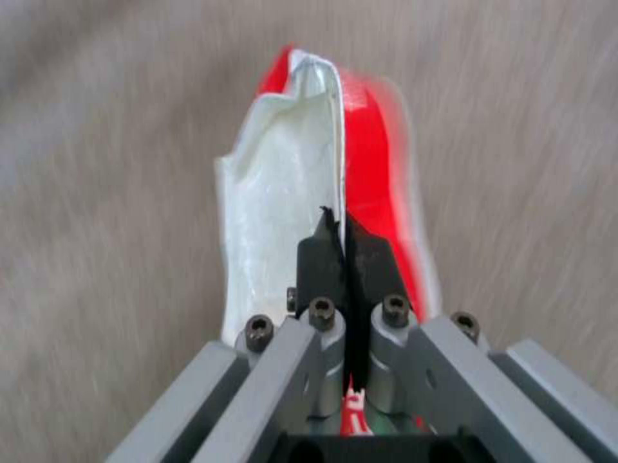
**What's the as-the-crow-flies distance from point (546, 331) to the carpet seen at (148, 212), in inches? Format: JSON**
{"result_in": 12.7}

**Give an estimate of the distance between point (485, 321) and point (541, 325). Report lengths in inches. Format: JSON**
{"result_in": 1.3}

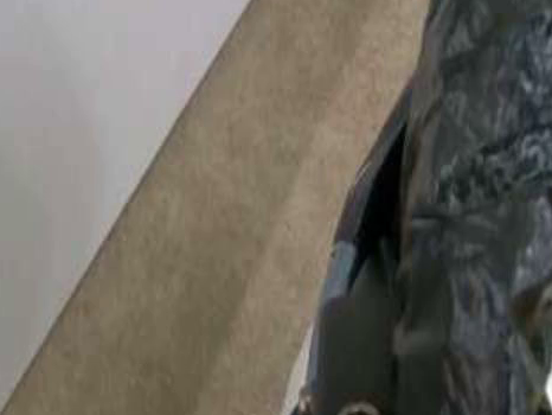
**What's the as-the-crow-flies distance from point (264, 110) to point (113, 109), in inches? Format: JSON**
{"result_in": 7.8}

**Give an estimate of the distance between point (205, 273) and point (77, 37). Report lengths in inches. Format: JSON**
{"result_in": 8.0}

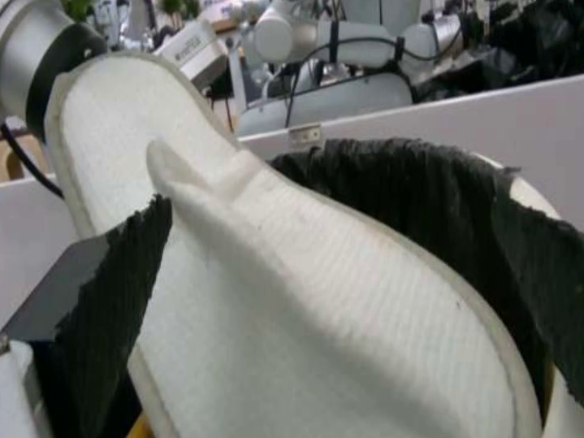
**What's the as-the-crow-flies distance from point (4, 104) to point (285, 100), in inches? Format: JSON**
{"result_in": 34.7}

**Give an estimate of the distance between point (284, 8) and point (575, 36). Report lengths in inches. Format: JSON**
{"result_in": 51.7}

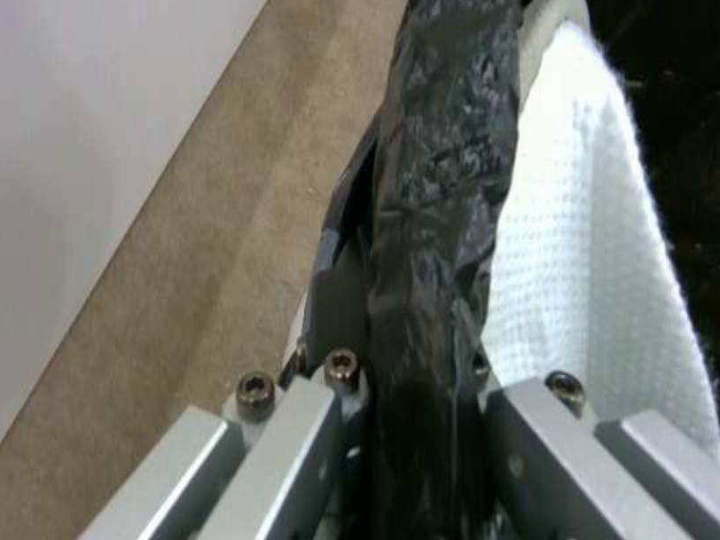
**What's the as-the-crow-flies distance from point (309, 27) to point (285, 101), in inches? Format: JSON**
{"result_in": 6.6}

**Give an estimate of the distance between point (94, 167) and point (232, 206). Report lengths in inches. Format: JSON**
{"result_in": 7.8}

